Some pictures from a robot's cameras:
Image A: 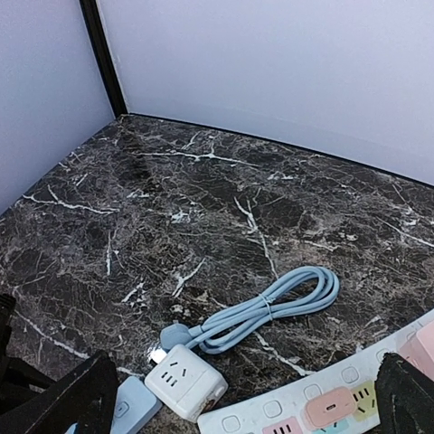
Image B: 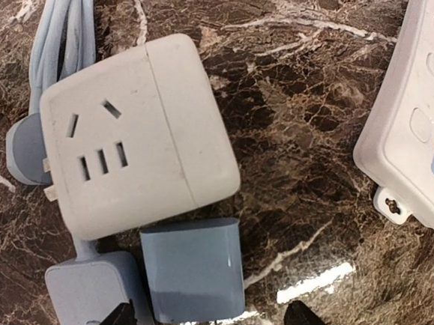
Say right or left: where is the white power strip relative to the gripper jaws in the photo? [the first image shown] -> right
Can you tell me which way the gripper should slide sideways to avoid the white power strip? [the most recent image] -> left
